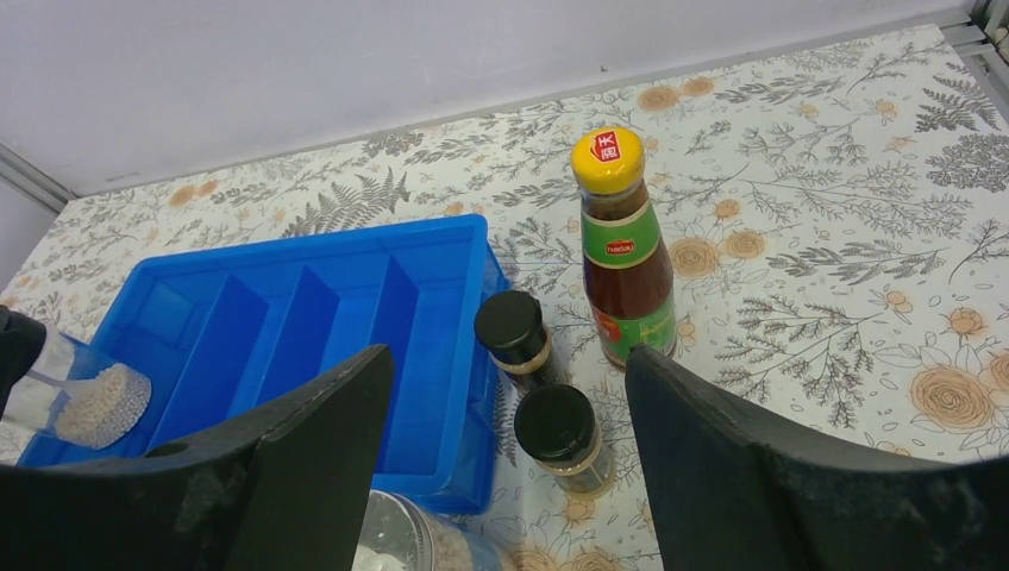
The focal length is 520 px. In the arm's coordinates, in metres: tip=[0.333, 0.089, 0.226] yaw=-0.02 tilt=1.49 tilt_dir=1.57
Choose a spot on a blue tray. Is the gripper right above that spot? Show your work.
Blue tray: pixel (232, 320)
Going straight down, the gripper lands at: (612, 516)
Gap right in the image ≈ -0.315 m
Gap up in the image ≈ 0.174 m
Image right, in the arm's axes = (cos(yaw), sin(yaw)) = (cos(-0.02), sin(-0.02)) = (1.000, -0.020)
Image up, in the arm's axes = (-sin(yaw), cos(yaw)) = (0.020, 1.000)
Move = gap right × image right + gap up × image up = -0.315 × (1.000, -0.020) + 0.174 × (0.020, 1.000) = (-0.312, 0.180) m
Target = tip + move = (0.333, 0.089) + (-0.312, 0.180) = (0.021, 0.269) m
Distance to move = √((-0.312)² + 0.180²) = 0.360 m
Lined up (within 0.02 m)? 0.360 ≥ 0.02, so no
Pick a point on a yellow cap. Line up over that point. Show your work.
Yellow cap: pixel (607, 155)
Going straight down, the gripper lands at: (612, 516)
Gap right in the image ≈ 0.036 m
Gap up in the image ≈ 0.111 m
Image right, in the arm's axes = (cos(yaw), sin(yaw)) = (cos(-0.02), sin(-0.02)) = (1.000, -0.020)
Image up, in the arm's axes = (-sin(yaw), cos(yaw)) = (0.020, 1.000)
Move = gap right × image right + gap up × image up = 0.036 × (1.000, -0.020) + 0.111 × (0.020, 1.000) = (0.038, 0.110) m
Target = tip + move = (0.333, 0.089) + (0.038, 0.110) = (0.371, 0.199) m
Distance to move = √(0.038² + 0.110²) = 0.116 m
Lined up before moving (within 0.02 m)? 0.116 ≥ 0.02, so no
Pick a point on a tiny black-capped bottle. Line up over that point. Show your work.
Tiny black-capped bottle: pixel (513, 333)
Going straight down, the gripper lands at: (612, 516)
Gap right in the image ≈ -0.033 m
Gap up in the image ≈ 0.078 m
Image right, in the arm's axes = (cos(yaw), sin(yaw)) = (cos(-0.02), sin(-0.02)) = (1.000, -0.020)
Image up, in the arm's axes = (-sin(yaw), cos(yaw)) = (0.020, 1.000)
Move = gap right × image right + gap up × image up = -0.033 × (1.000, -0.020) + 0.078 × (0.020, 1.000) = (-0.031, 0.079) m
Target = tip + move = (0.333, 0.089) + (-0.031, 0.079) = (0.302, 0.168) m
Distance to move = √((-0.031)² + 0.079²) = 0.085 m
Lined up before moving (within 0.02 m)? 0.085 ≥ 0.02, so no
